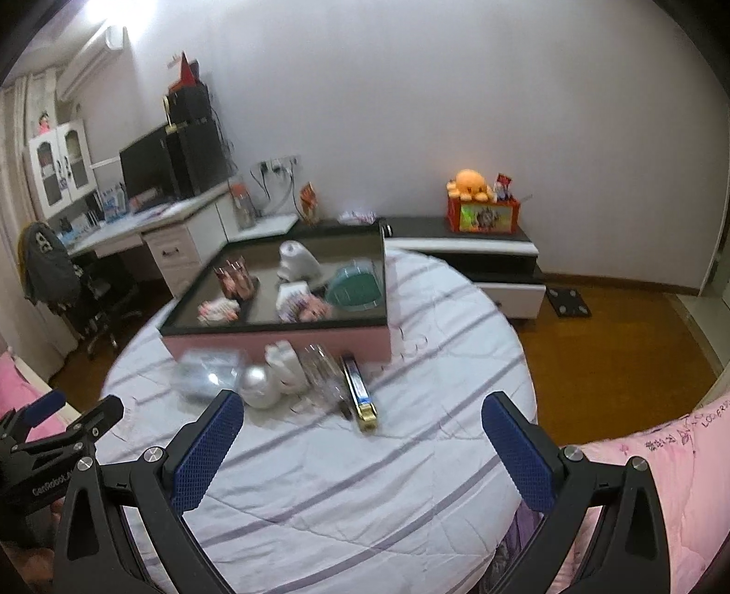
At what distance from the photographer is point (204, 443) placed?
7.2 cm

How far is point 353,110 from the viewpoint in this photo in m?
1.17

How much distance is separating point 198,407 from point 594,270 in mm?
2113

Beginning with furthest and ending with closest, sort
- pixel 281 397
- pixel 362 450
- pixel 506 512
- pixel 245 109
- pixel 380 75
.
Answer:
pixel 245 109 → pixel 380 75 → pixel 281 397 → pixel 362 450 → pixel 506 512

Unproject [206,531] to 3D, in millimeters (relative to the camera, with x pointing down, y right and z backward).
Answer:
(191, -131, -148)

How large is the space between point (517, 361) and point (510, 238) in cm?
110.8

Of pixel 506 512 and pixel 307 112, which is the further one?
pixel 307 112

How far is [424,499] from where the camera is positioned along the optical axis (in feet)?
0.57

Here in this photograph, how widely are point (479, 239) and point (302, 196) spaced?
86.0 cm

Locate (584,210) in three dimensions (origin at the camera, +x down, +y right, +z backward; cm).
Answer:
(-53.0, 128.7, -125.5)

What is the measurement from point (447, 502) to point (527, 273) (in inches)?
48.24

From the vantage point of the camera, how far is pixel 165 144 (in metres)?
0.97

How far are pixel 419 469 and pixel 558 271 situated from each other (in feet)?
5.89

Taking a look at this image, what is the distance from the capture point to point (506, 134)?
1.13 metres

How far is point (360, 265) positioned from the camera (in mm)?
349

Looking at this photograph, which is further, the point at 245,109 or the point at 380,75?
the point at 245,109

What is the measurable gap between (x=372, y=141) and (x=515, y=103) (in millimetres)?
766

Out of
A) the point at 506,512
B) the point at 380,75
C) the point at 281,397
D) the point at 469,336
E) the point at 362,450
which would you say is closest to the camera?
the point at 506,512

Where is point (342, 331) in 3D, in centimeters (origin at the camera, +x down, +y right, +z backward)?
(3.3, -2.2, -27.2)

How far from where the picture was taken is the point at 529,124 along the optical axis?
1065 millimetres

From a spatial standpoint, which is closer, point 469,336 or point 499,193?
point 469,336

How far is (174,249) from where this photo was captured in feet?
3.56

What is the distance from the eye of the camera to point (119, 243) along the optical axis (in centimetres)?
107.0
